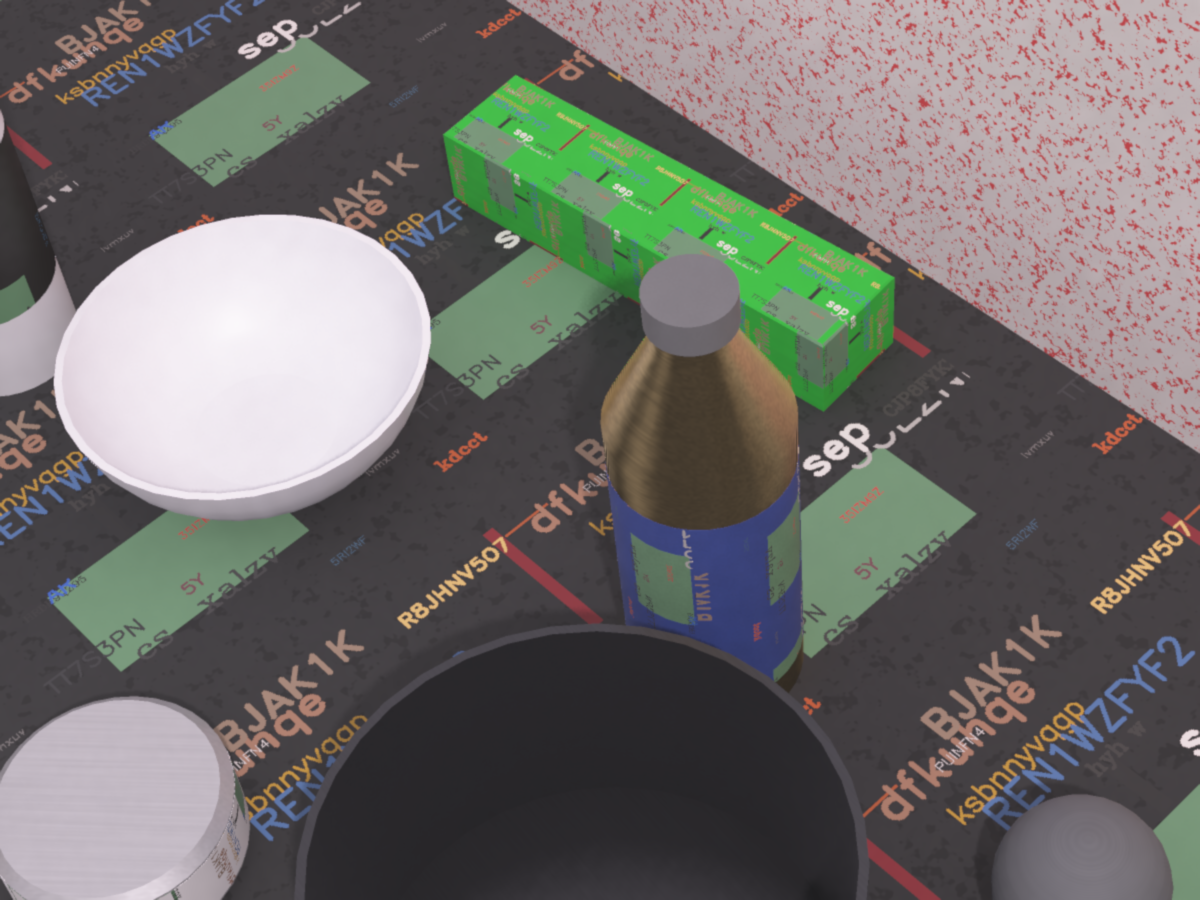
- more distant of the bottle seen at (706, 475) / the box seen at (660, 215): The box
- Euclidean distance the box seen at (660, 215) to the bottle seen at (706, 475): 23.6 cm
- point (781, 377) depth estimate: 74.3 cm
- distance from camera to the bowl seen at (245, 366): 94.9 cm
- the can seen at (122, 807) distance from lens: 78.6 cm
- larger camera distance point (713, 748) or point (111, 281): Point (111, 281)
